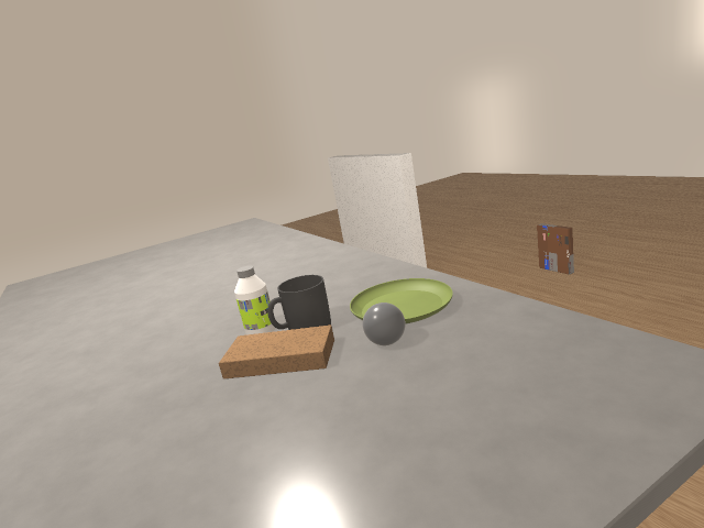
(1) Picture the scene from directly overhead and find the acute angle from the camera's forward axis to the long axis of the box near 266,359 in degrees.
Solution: 81 deg
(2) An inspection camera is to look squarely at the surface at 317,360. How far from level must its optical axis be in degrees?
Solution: 0 deg
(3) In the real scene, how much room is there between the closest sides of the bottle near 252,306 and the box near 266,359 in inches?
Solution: 1.9 inches
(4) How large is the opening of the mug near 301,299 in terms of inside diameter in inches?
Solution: 3.1 inches
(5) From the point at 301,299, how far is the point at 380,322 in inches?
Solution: 6.3 inches
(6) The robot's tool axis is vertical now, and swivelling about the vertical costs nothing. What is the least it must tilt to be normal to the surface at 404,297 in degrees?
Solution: 0 deg
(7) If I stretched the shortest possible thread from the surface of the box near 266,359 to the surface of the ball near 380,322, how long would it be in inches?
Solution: 2.2 inches
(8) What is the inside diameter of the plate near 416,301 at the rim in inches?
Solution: 7.2 inches
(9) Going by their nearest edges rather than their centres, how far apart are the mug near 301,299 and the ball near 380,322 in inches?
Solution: 3.9 inches
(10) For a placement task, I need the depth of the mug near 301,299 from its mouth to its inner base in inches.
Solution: 3.1 inches
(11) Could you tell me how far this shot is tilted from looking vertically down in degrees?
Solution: 72 deg
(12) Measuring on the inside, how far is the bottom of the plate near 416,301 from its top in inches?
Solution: 0.7 inches
